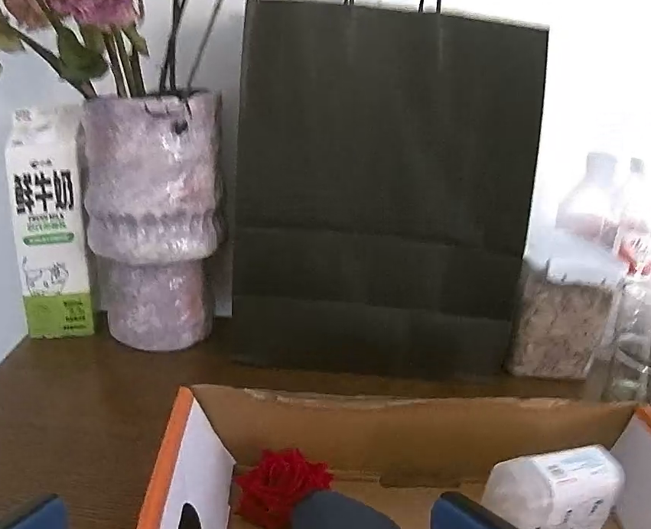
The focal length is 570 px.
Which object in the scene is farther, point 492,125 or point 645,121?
point 645,121

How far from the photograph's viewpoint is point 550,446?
14.74 inches

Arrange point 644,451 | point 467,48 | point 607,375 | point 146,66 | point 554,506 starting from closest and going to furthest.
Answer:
point 554,506 < point 644,451 < point 467,48 < point 146,66 < point 607,375

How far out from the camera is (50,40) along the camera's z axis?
0.435m

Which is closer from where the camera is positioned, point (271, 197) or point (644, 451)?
point (644, 451)

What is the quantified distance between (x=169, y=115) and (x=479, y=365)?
13.78 inches

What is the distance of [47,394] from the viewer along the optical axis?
440mm

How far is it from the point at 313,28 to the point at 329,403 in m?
0.296

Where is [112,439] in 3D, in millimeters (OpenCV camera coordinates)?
(-159, 130, 393)

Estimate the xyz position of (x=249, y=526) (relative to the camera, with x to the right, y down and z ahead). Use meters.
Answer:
(-0.045, 0.160, 0.322)

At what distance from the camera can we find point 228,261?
0.550 m

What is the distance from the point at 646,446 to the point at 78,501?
1.301ft

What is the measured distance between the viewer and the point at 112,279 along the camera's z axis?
519 millimetres

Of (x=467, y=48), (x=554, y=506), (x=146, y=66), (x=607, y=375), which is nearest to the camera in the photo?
(x=554, y=506)

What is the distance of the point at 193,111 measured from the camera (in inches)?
18.10

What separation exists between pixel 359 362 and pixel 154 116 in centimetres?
28.2

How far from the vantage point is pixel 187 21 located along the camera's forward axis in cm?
51.2

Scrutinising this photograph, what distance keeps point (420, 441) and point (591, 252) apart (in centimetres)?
28.8

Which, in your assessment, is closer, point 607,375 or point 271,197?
point 271,197

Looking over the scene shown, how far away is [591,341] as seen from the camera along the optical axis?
1.699 ft

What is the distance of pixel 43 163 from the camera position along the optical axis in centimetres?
48.0

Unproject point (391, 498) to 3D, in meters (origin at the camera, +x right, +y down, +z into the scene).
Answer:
(0.047, 0.155, 0.359)

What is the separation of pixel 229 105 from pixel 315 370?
26.4 cm
